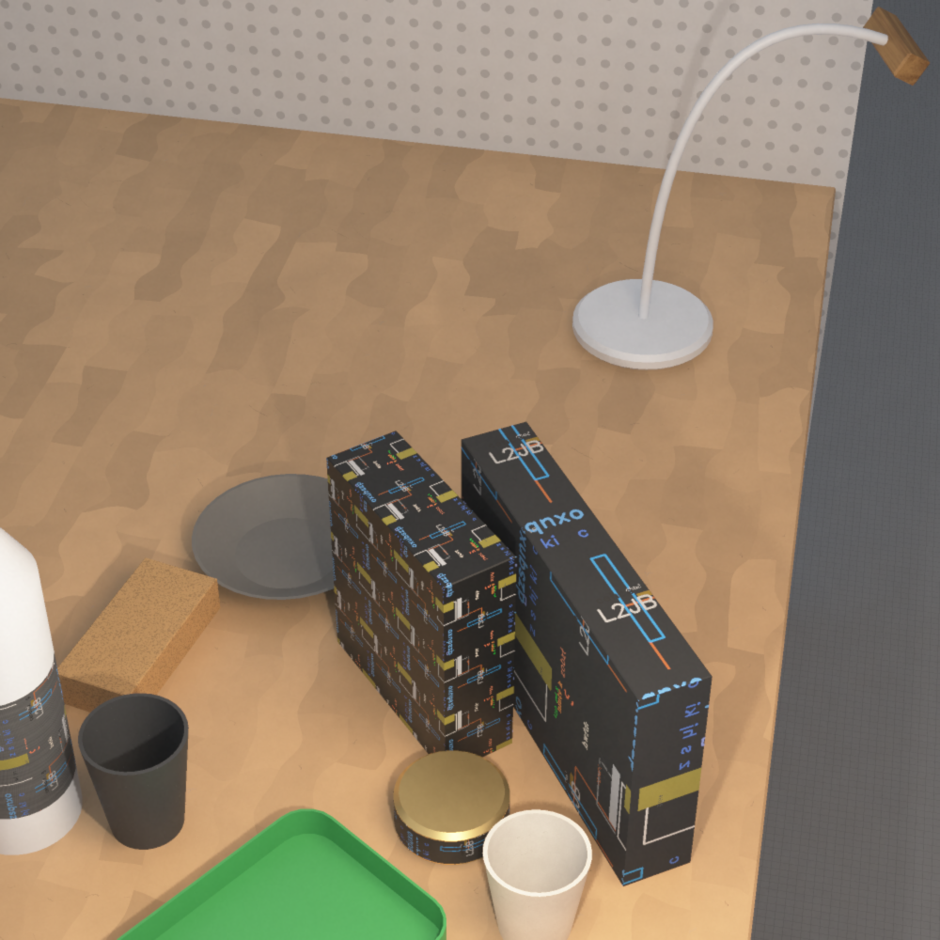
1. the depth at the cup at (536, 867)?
about 1.36 m
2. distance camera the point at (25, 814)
about 1.38 m
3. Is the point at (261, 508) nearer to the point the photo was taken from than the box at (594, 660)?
nope
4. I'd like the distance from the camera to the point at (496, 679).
about 1.43 m
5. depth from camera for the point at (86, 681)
about 1.49 m
